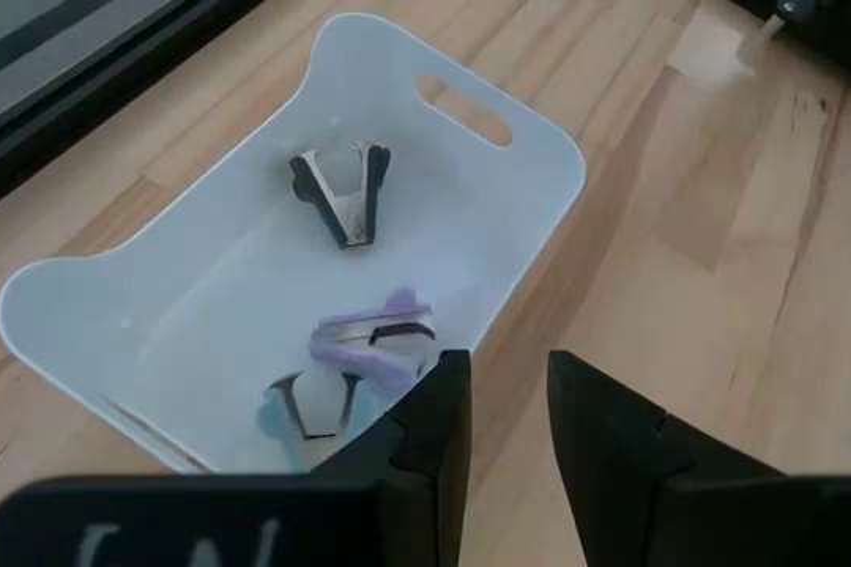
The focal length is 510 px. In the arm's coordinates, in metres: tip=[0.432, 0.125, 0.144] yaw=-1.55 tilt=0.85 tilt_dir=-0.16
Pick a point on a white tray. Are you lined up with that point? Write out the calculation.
White tray: pixel (163, 325)
Where the gripper would land if it went straight down: (427, 473)
Offset right in the image ~ -0.128 m
Offset up in the image ~ 0.061 m
Image right, in the arm's axes = (cos(yaw), sin(yaw)) = (cos(-1.55), sin(-1.55)) = (0.021, -1.000)
Image up, in the arm's axes = (-sin(yaw), cos(yaw)) = (1.000, 0.021)
Move = offset right * image right + offset up * image up = -0.128 * (0.021, -1.000) + 0.061 * (1.000, 0.021) = (0.058, 0.129) m
New position = tip + move = (0.432, 0.125) + (0.058, 0.129) = (0.490, 0.254) m
Length of the move = sqrt(0.058**2 + 0.129**2) = 0.141 m
Lined up (within 0.02 m)? 0.141 >= 0.02, so no
